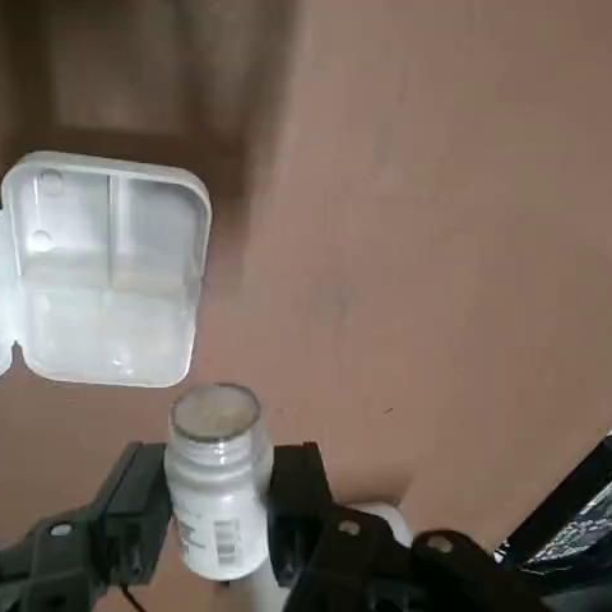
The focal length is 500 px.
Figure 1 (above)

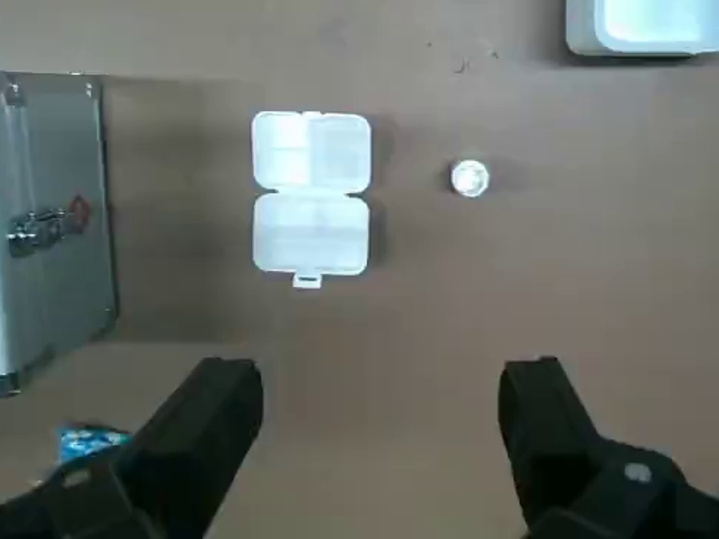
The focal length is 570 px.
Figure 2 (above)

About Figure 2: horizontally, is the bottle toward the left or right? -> right
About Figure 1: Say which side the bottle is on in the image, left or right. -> left
